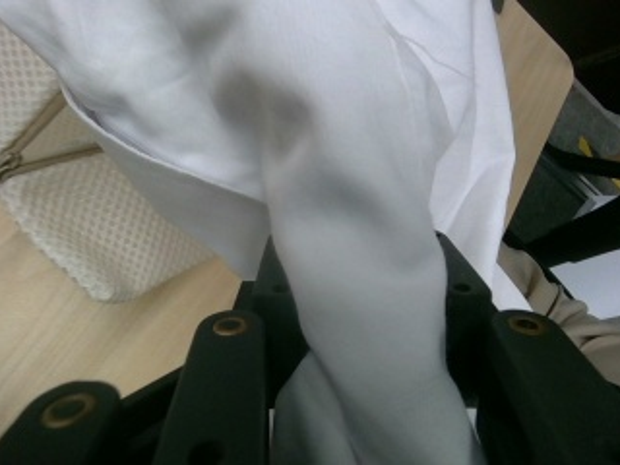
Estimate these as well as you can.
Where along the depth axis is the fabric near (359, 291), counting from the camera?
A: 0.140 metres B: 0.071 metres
B
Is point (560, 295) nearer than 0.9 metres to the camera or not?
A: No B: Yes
B
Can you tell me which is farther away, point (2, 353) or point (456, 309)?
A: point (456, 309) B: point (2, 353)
B
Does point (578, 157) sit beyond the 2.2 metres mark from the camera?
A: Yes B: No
B
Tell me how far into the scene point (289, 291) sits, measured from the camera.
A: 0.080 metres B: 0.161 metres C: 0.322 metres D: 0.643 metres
A
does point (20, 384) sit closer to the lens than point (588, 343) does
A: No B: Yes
B
